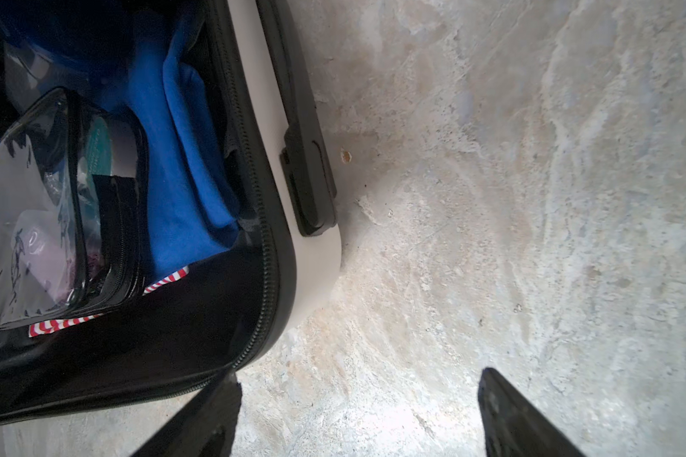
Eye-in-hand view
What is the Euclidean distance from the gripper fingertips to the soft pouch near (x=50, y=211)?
Something like 9.3in.

